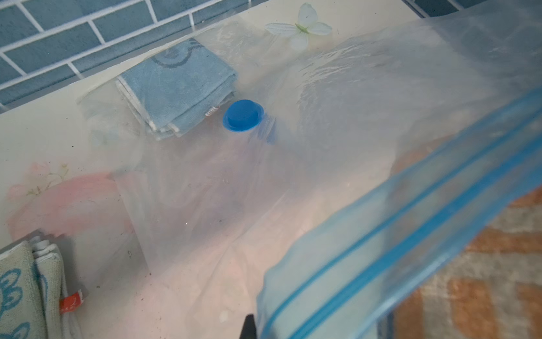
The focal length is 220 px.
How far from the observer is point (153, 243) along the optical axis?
0.832ft

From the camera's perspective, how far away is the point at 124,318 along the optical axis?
0.723 ft

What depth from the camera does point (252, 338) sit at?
71mm

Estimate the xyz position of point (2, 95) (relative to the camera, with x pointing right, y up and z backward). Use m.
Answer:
(-0.401, 0.104, -0.312)

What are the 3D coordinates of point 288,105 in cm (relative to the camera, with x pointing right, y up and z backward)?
(2.5, 9.1, -35.2)

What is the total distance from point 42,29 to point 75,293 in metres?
0.331

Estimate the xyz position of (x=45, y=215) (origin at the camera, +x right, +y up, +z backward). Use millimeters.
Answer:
(-287, -55, -254)

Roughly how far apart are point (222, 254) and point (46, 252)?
7.92 inches

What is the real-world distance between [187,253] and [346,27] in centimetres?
44.6

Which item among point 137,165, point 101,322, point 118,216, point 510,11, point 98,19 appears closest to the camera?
point 101,322

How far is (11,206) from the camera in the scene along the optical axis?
10.05 inches

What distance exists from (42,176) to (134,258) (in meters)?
0.171

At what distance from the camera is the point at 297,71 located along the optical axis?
38.0cm

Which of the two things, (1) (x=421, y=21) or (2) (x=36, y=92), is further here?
(1) (x=421, y=21)

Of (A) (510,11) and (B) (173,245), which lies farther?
(A) (510,11)

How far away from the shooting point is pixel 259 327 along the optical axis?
0.079 meters

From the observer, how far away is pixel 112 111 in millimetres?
321

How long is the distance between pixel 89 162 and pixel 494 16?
0.688 meters

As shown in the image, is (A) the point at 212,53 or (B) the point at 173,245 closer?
(B) the point at 173,245

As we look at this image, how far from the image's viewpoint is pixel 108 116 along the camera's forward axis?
0.317 meters

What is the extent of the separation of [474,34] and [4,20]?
2.329 feet

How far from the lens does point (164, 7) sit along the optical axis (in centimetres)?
37.2

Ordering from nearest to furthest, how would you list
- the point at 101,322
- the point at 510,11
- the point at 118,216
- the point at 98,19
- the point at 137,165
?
the point at 101,322
the point at 118,216
the point at 137,165
the point at 98,19
the point at 510,11
